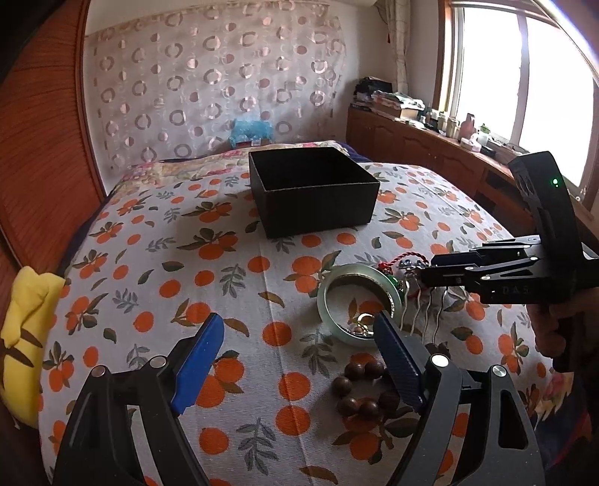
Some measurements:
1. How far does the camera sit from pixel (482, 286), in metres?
0.124 metres
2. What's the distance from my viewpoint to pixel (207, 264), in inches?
8.3 inches
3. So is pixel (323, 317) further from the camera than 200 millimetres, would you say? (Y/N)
N
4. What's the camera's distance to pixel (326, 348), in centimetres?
15.5 centimetres
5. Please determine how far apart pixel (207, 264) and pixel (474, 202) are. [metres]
0.480 metres
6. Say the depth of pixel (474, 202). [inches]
14.1 inches
